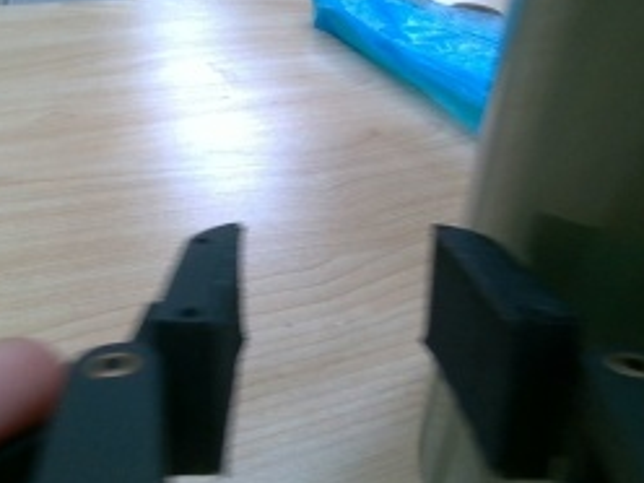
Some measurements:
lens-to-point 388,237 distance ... 262 mm
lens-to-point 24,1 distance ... 2103 mm
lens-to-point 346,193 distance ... 286 mm
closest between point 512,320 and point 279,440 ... point 512,320
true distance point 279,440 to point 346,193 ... 138 mm
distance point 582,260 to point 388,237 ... 175 mm
